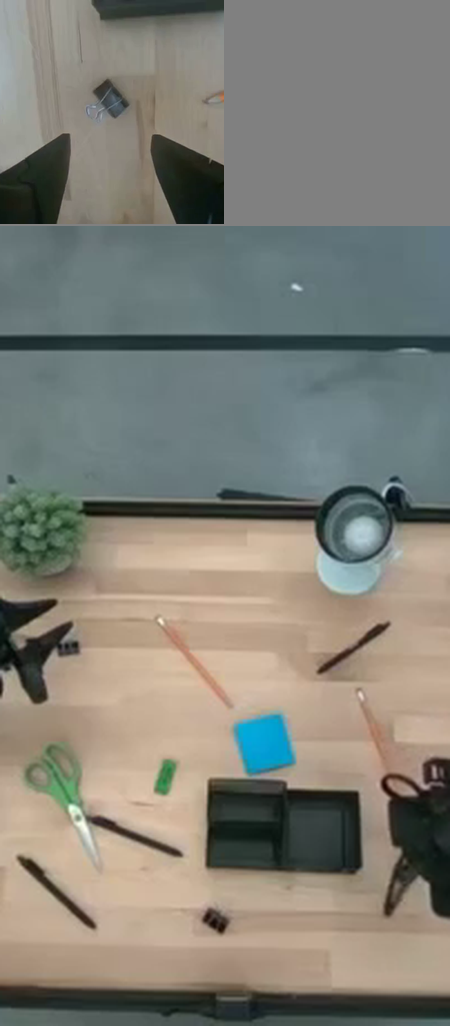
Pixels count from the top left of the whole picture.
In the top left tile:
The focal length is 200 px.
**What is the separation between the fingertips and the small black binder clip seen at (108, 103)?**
Around 3.2in

